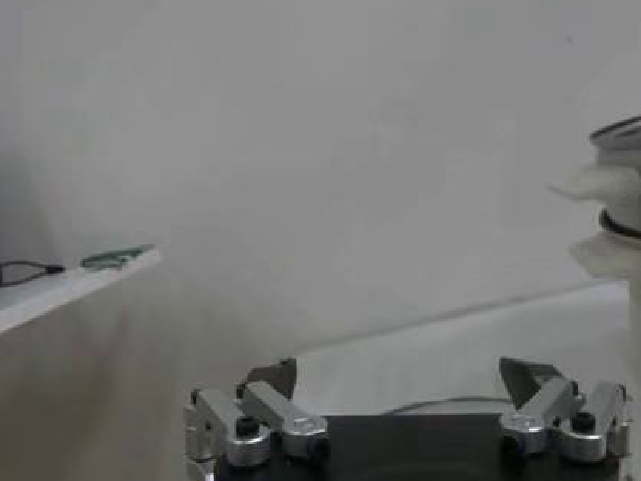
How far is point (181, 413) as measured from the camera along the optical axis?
2.756ft

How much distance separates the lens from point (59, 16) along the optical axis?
765 millimetres

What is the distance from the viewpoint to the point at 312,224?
73.7 cm

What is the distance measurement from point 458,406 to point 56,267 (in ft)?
2.000

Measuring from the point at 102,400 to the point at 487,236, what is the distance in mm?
673

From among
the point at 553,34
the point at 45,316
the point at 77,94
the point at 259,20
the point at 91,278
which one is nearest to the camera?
the point at 91,278

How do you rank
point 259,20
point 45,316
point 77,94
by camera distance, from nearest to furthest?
point 259,20 → point 77,94 → point 45,316

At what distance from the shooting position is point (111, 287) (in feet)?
2.712

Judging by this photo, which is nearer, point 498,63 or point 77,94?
point 498,63

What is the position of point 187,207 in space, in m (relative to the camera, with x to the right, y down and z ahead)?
(-0.195, -0.049, 0.775)

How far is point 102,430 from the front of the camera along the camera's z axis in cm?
87.8

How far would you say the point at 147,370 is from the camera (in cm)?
83.9

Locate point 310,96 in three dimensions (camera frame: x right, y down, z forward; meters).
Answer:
(-0.012, -0.198, 0.705)

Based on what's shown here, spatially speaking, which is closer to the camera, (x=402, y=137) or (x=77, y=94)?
(x=402, y=137)

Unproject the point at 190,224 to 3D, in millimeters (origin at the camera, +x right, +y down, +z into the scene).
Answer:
(-191, -24, 779)

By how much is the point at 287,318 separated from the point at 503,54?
1.565 ft

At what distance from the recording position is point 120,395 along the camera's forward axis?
2.814 ft

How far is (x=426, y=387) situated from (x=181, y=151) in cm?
48.3

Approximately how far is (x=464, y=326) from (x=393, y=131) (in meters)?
0.280

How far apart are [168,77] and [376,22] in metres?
0.304

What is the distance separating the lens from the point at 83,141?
0.792 m

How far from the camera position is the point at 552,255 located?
66.9 centimetres

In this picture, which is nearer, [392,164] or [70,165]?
[392,164]
